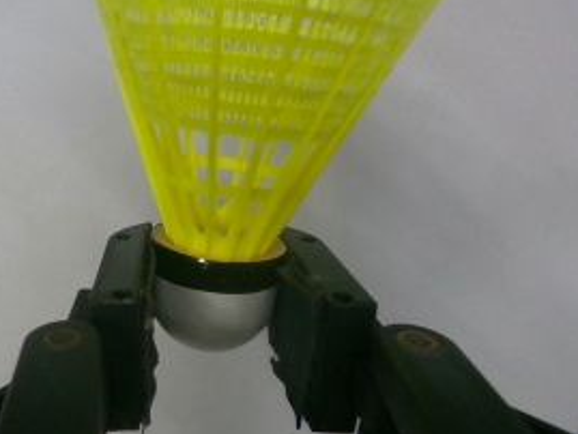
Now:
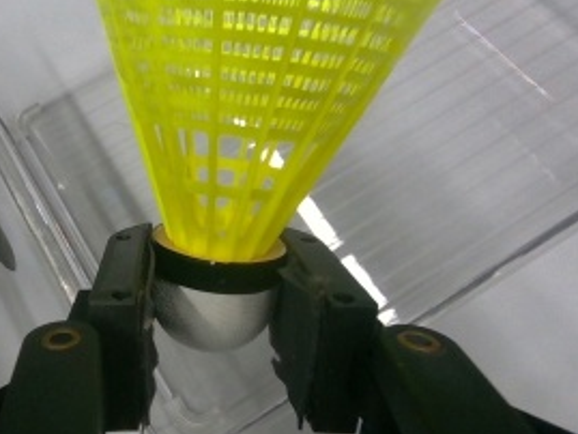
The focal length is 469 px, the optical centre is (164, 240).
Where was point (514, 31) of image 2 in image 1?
out of view
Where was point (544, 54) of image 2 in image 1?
out of view
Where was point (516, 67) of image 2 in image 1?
out of view
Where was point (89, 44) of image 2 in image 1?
out of view
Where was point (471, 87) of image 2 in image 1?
out of view
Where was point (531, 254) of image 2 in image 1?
out of view
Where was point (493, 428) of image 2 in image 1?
on the gripper
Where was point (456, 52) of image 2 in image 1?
out of view
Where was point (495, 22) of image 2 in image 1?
out of view
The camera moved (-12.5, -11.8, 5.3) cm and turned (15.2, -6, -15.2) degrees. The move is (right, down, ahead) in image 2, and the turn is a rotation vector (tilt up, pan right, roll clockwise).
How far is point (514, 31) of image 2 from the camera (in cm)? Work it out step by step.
Same point in image 1: out of view, so can't triangulate
Estimated depth ≈ 20.0 cm
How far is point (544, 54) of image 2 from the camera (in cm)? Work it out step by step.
Same point in image 1: out of view, so can't triangulate
Estimated depth ≈ 19.5 cm
